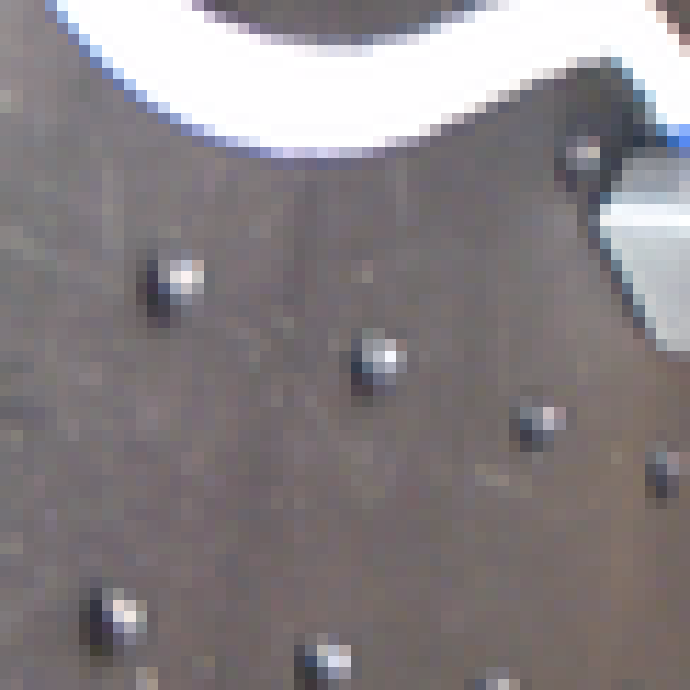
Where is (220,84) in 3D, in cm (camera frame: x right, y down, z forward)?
(-1.0, -1.6, 9.9)

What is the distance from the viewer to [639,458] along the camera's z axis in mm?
151

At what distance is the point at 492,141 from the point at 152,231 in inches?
1.66

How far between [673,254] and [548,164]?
0.056 feet

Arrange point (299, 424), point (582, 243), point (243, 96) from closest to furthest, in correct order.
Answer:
point (243, 96) → point (299, 424) → point (582, 243)

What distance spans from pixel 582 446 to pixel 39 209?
71mm

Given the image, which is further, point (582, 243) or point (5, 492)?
point (582, 243)

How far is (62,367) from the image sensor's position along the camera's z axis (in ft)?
0.354

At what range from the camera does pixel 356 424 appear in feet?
0.414

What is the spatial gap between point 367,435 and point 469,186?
2.4 centimetres

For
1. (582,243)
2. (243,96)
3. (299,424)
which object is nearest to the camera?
(243,96)

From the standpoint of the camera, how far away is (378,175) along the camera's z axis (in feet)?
0.413

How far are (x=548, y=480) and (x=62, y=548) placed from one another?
60 mm

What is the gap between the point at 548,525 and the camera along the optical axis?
143 millimetres

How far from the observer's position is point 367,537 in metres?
0.128

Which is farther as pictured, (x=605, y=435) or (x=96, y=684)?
(x=605, y=435)

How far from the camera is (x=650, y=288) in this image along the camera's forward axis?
0.140 meters

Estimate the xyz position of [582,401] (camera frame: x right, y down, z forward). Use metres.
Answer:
(0.029, 0.005, 0.145)

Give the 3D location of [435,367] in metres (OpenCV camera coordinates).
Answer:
(0.010, 0.002, 0.132)

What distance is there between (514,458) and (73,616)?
0.054 m

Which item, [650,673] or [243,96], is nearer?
[243,96]

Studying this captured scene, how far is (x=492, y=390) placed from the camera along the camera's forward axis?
136 millimetres

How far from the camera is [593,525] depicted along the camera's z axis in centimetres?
14.7
